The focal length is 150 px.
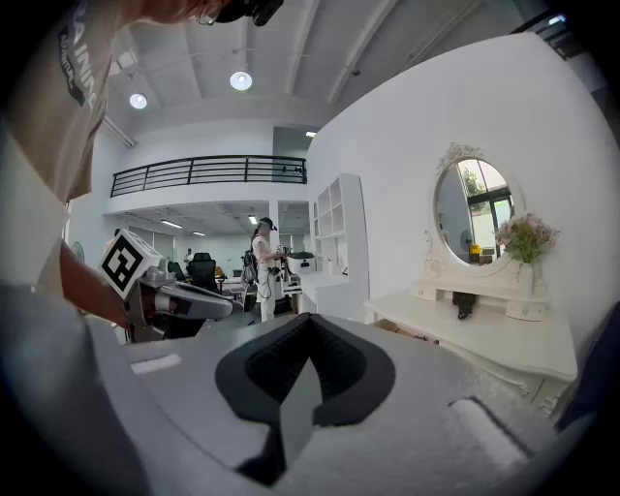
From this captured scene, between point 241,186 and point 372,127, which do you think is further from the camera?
point 241,186

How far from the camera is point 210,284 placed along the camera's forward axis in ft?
7.598

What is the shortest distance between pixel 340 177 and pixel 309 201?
1.884m

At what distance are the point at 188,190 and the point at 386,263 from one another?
4.038 metres

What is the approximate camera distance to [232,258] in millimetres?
5897

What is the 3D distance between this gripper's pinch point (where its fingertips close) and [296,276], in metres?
2.104

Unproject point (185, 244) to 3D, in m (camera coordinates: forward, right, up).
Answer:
(5.438, -5.576, -0.006)

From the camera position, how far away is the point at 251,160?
3193 mm

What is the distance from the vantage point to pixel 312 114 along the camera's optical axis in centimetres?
342.6

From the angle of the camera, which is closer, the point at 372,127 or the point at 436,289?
the point at 436,289

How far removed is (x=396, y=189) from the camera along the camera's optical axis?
1.029 metres

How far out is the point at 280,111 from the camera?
10.600 feet

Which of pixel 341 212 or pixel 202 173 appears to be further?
pixel 202 173

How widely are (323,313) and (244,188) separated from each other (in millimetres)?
3060

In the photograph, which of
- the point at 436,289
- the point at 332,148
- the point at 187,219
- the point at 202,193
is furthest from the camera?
the point at 187,219

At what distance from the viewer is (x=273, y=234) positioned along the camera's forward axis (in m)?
3.207

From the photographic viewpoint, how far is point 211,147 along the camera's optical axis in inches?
117.76

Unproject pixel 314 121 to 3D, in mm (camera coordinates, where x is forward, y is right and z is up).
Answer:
(3446, 146, 3510)

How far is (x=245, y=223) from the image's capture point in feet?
15.728

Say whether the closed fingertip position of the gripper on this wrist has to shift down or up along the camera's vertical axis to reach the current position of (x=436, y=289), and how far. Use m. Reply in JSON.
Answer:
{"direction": "down", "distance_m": 0.190}

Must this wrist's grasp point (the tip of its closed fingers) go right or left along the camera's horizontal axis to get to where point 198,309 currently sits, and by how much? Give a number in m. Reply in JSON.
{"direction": "left", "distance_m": 0.131}

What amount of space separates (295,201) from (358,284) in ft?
8.528

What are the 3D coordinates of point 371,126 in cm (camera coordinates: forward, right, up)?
(116.3, 62.4, 118.5)

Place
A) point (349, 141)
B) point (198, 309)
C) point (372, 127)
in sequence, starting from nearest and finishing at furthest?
point (198, 309) < point (372, 127) < point (349, 141)

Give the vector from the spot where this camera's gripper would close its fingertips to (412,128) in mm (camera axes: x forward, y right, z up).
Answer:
(655, 756, 899)

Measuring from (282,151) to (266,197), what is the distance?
179.6 centimetres

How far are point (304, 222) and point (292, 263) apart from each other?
9.505 feet
